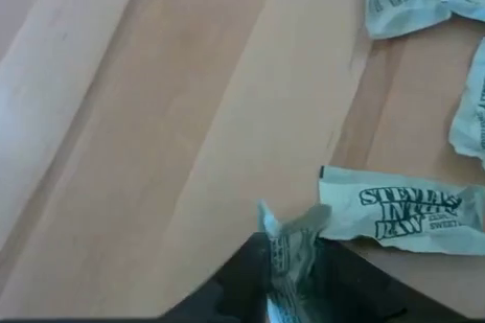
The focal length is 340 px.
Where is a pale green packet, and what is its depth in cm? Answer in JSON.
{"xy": [397, 15], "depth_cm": 11.9}
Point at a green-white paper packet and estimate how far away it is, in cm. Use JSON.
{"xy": [418, 213], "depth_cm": 9.7}
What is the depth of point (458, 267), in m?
0.107
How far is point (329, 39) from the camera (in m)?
0.124
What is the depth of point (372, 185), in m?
0.100
